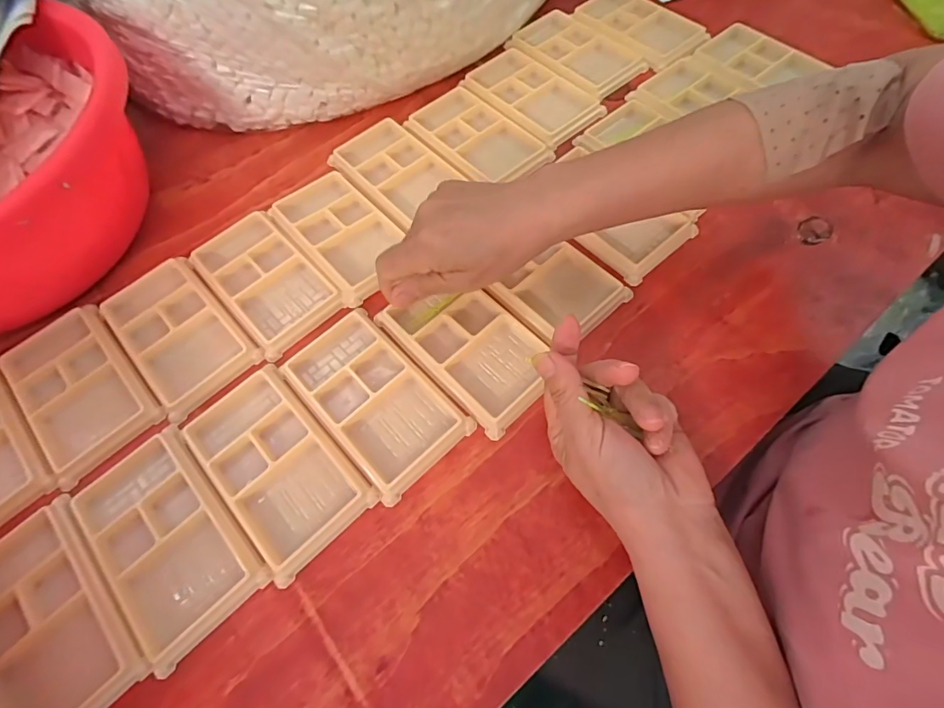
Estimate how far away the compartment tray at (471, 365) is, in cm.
35.7
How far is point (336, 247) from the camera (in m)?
0.40
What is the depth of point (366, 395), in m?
0.34
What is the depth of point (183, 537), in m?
0.30
